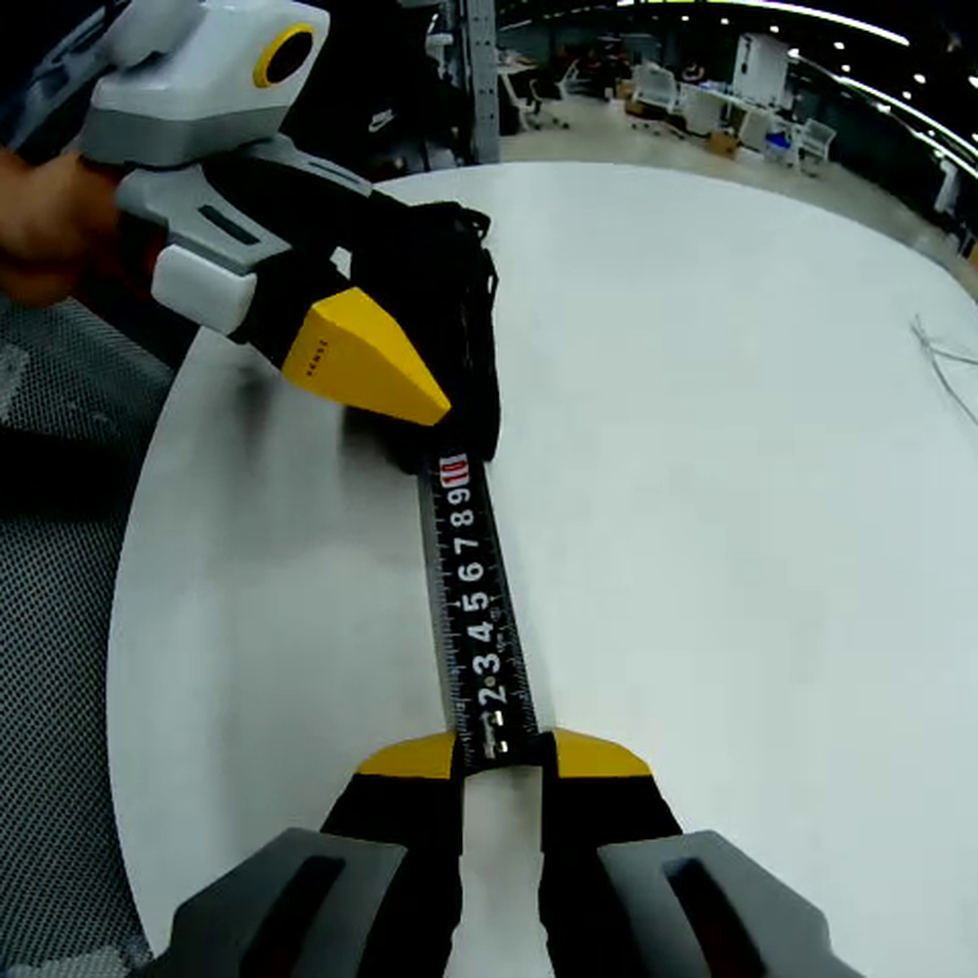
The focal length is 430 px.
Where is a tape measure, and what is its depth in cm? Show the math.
Pixel: (479, 642)
Edge pixels: (435, 618), (511, 602)
Apparent size = sqrt((511 - 435)^2 + (618 - 602)^2) = 78 px
Actual size: about 2.3 cm
Depth = focal length * actual size / apparent size = 430 * 2.3 / 78 = 12.7 cm
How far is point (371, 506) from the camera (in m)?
0.17
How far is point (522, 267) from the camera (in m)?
0.23
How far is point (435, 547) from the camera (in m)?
0.14
